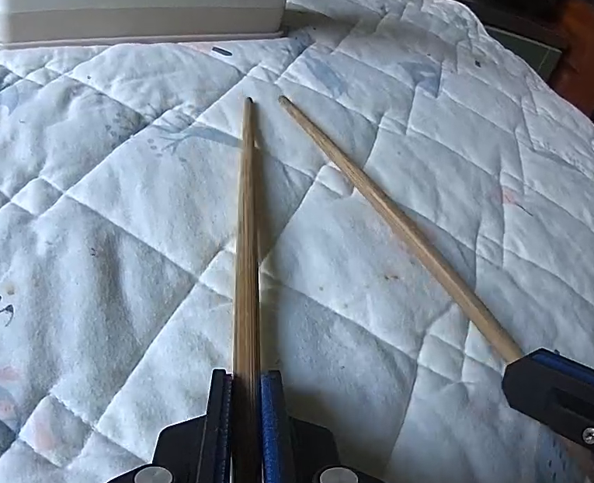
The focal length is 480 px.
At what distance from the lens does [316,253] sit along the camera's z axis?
17.6 centimetres

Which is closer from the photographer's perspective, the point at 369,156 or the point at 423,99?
the point at 369,156

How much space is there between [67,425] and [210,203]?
0.321 ft

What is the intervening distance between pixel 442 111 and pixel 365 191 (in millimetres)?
130

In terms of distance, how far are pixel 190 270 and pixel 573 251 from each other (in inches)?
8.09

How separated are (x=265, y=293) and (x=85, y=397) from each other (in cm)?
6.7

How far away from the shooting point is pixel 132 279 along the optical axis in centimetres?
14.6

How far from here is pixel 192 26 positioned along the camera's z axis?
27.2 cm

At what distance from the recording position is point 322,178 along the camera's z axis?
0.689 feet

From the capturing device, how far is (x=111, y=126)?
19.6 cm

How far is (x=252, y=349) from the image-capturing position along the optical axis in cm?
13.3

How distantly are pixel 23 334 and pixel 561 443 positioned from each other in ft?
0.607

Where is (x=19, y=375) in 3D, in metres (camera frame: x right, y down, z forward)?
(-0.077, 0.037, 0.113)

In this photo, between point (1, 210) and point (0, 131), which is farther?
point (0, 131)

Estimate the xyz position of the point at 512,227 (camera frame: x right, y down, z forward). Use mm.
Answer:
(112, -8, 230)

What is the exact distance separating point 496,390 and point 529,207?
0.437 ft

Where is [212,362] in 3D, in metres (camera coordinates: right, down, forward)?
(-0.024, 0.035, 0.135)

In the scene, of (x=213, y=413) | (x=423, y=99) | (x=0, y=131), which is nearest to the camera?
(x=213, y=413)

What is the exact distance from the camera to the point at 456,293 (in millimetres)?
180

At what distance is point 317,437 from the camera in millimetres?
93

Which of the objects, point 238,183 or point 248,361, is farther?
point 238,183

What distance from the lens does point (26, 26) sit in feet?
0.729

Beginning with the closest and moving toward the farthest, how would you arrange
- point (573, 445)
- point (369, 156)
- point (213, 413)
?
point (213, 413) < point (573, 445) < point (369, 156)
